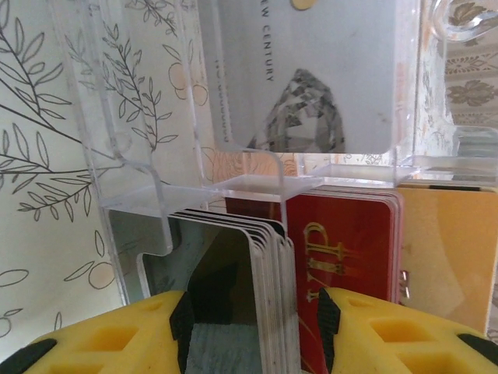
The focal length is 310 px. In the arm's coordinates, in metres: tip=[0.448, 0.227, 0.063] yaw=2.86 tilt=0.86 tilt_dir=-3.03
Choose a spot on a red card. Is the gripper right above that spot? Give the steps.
Red card: pixel (341, 237)
Spot straight below the gripper: (255, 302)
Gap right in the picture ≈ 0.024 m
Gap up in the picture ≈ 0.018 m
Picture right, in the arm's axes = (cos(yaw), sin(yaw)) = (cos(2.86), sin(2.86)) = (-0.961, 0.278)
Picture up, in the arm's axes = (-sin(yaw), cos(yaw)) = (-0.278, -0.961)
Move = gap right × picture right + gap up × picture up = 0.024 × (-0.961, 0.278) + 0.018 × (-0.278, -0.961) = (-0.028, -0.011) m
Target = tip + move = (0.448, 0.227) + (-0.028, -0.011) = (0.420, 0.216) m
Length of the move = √((-0.028)² + (-0.011)²) = 0.030 m
Lined up (within 0.02 m)? 0.030 ≥ 0.02, so no
